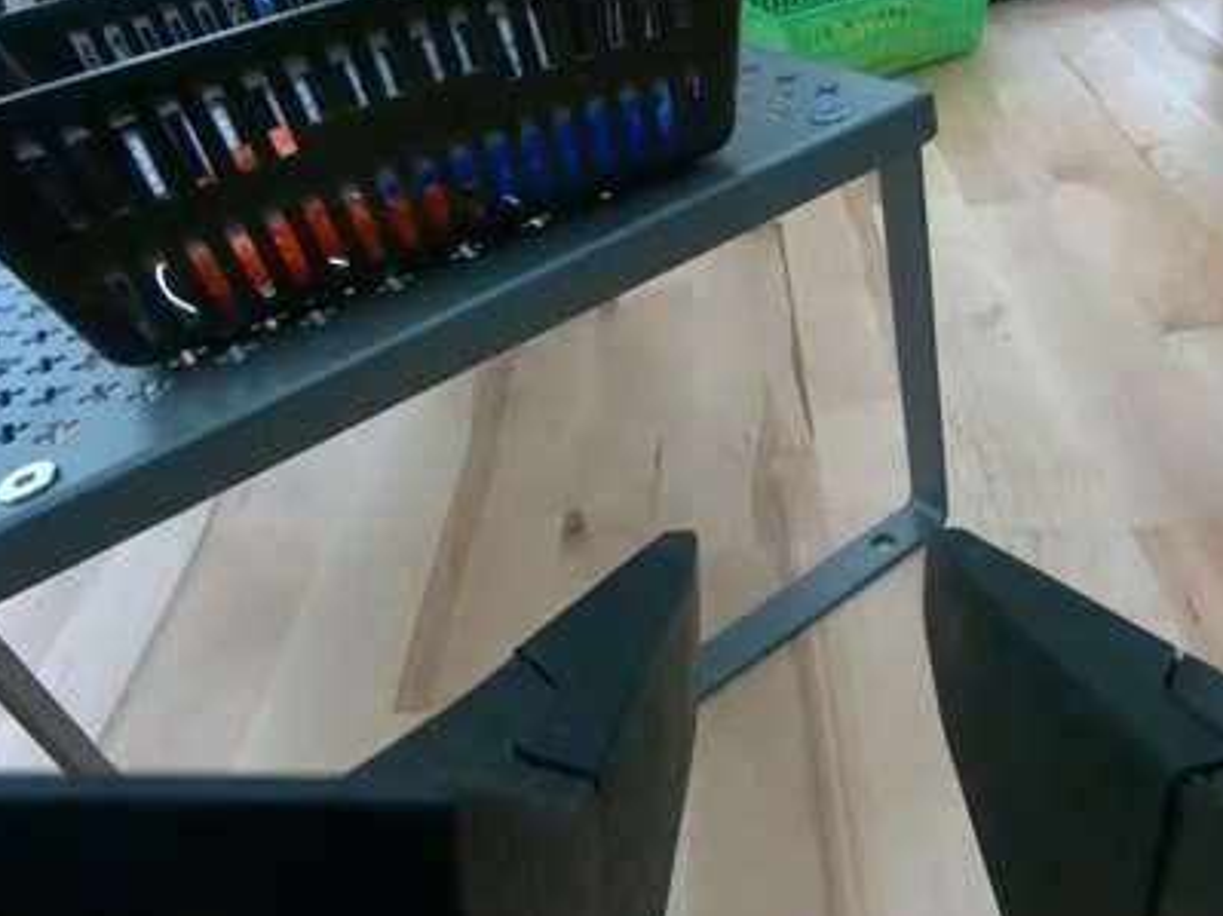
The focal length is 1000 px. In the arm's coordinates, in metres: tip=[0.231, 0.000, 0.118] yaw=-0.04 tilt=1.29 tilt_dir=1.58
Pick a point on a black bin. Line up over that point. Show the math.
Black bin: pixel (222, 136)
Where the gripper would land: below the picture
Error right in the picture ~ -0.086 m
Error up in the picture ~ 0.077 m
Picture right, in the arm's axes = (cos(yaw), sin(yaw)) = (cos(-0.04), sin(-0.04)) = (0.999, -0.040)
Picture up, in the arm's axes = (-sin(yaw), cos(yaw)) = (0.040, 0.999)
Move = error right * picture right + error up * picture up = -0.086 * (0.999, -0.040) + 0.077 * (0.040, 0.999) = (-0.083, 0.080) m
New position = tip + move = (0.231, 0.000) + (-0.083, 0.080) = (0.148, 0.080) m
Distance to move = sqrt((-0.083)**2 + 0.080**2) = 0.115 m
Already lined up (within 0.02 m)? 0.115 >= 0.02, so no
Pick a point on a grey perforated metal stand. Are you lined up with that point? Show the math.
Grey perforated metal stand: pixel (53, 448)
Where the gripper would land: below the picture
Error right in the picture ~ -0.126 m
Error up in the picture ~ 0.051 m
Picture right, in the arm's axes = (cos(yaw), sin(yaw)) = (cos(-0.04), sin(-0.04)) = (0.999, -0.040)
Picture up, in the arm's axes = (-sin(yaw), cos(yaw)) = (0.040, 0.999)
Move = error right * picture right + error up * picture up = -0.126 * (0.999, -0.040) + 0.051 * (0.040, 0.999) = (-0.124, 0.056) m
New position = tip + move = (0.231, 0.000) + (-0.124, 0.056) = (0.107, 0.056) m
Distance to move = sqrt((-0.124)**2 + 0.056**2) = 0.136 m
Lined up (within 0.02 m)? 0.136 >= 0.02, so no
